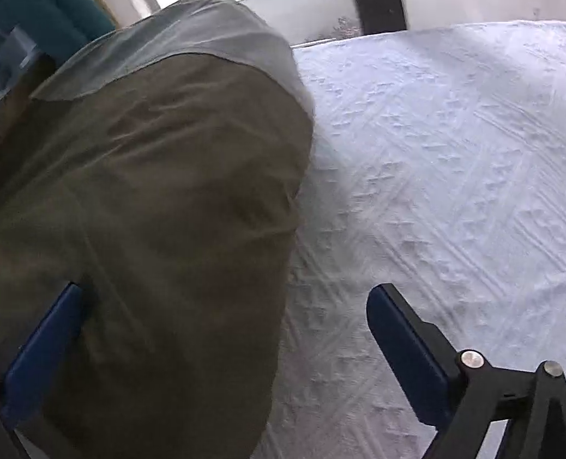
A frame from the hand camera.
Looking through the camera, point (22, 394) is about 2.3 inches away.
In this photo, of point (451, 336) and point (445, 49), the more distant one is point (445, 49).
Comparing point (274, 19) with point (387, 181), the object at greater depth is point (274, 19).
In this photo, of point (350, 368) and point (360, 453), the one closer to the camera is point (360, 453).
